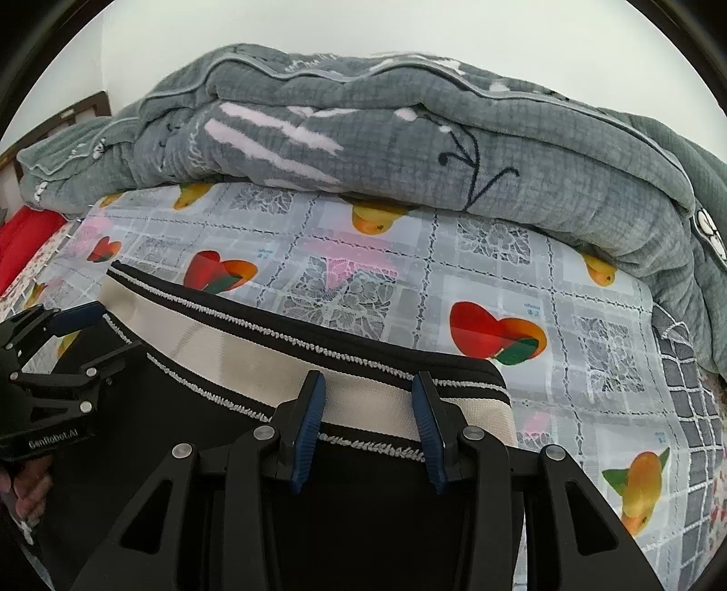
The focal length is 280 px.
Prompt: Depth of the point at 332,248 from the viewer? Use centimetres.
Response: 24.4 centimetres

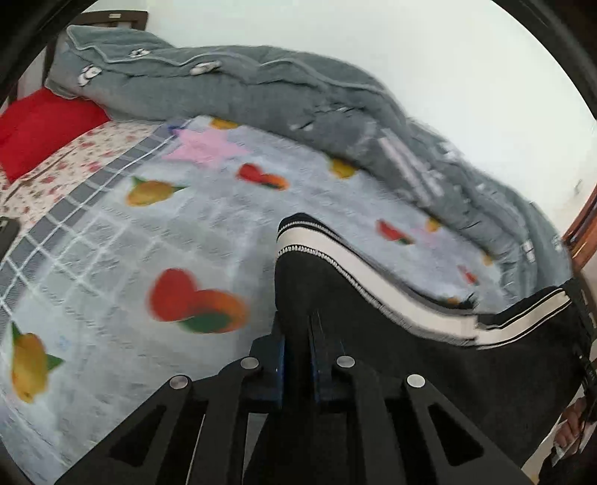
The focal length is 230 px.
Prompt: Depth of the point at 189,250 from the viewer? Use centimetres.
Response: 20.1 centimetres

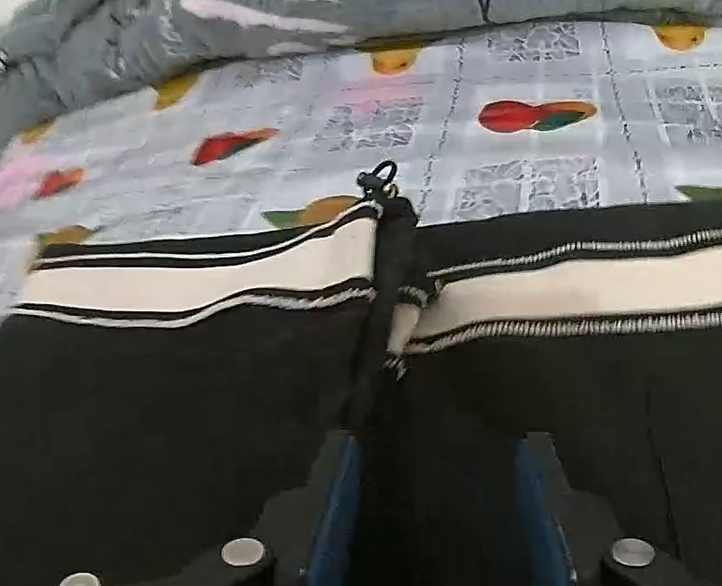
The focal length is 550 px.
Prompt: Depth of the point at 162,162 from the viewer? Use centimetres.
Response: 47.3 centimetres

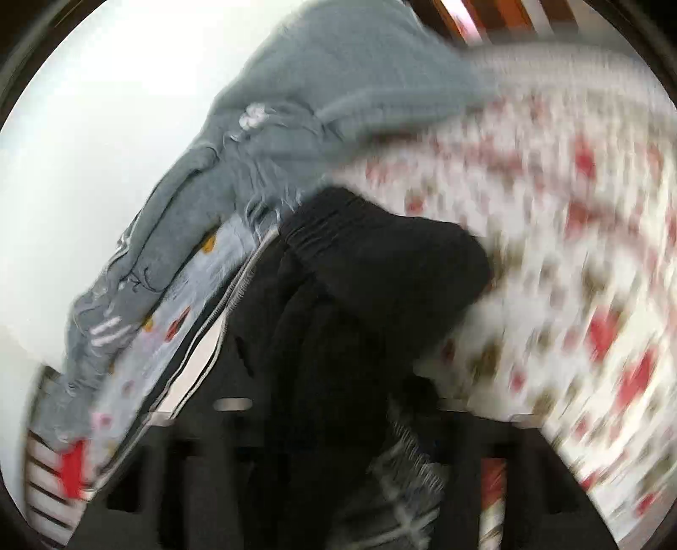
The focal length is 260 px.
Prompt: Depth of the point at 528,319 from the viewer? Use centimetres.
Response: 9.7 centimetres

